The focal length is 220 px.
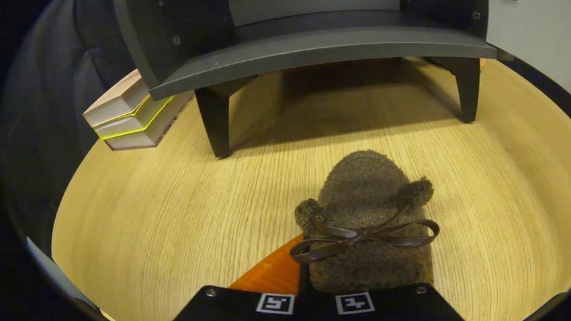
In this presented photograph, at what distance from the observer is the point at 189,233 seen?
18.9 cm

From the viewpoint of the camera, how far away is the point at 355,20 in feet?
0.69

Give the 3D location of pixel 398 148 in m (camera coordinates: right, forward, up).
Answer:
(0.114, 0.203, 0.013)

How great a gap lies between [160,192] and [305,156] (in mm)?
183

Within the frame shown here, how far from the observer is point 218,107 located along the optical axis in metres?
0.21

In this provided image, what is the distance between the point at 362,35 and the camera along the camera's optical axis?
0.15m

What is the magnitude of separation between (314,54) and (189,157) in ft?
0.70

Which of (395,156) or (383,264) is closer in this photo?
(383,264)

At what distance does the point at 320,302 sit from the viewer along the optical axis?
6.9 centimetres

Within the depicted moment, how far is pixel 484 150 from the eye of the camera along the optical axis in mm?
166

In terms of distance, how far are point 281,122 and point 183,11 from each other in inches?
8.19

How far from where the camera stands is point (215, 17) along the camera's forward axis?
26.0 centimetres

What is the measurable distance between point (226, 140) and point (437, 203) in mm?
226

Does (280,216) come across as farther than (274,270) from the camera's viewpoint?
Yes

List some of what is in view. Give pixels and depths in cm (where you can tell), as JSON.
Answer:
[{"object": "books", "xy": [129, 119], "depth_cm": 27.3}, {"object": "table", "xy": [160, 219], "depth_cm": 20.9}, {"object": "thin dark brown bow", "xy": [365, 236], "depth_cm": 10.1}, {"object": "door", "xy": [556, 45]}]

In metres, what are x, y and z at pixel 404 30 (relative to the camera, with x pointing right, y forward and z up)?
(0.111, 0.155, 0.145)

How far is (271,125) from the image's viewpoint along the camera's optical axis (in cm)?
28.1

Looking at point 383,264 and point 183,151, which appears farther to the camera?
point 183,151
